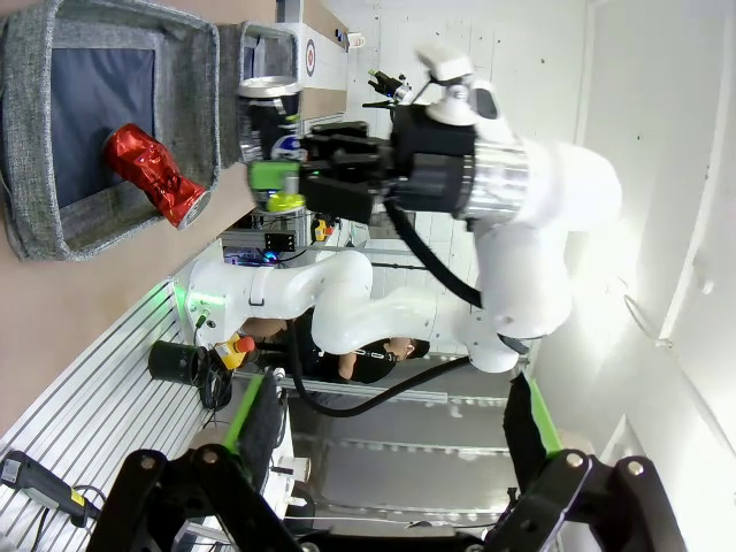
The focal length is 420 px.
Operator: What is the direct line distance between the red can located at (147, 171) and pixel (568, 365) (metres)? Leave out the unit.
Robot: 3.73
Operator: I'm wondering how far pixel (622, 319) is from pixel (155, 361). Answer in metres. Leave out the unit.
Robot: 2.85
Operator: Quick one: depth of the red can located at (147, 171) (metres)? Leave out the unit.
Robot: 0.36
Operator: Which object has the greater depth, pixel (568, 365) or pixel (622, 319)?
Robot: pixel (568, 365)
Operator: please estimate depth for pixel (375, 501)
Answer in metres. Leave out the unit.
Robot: 2.77
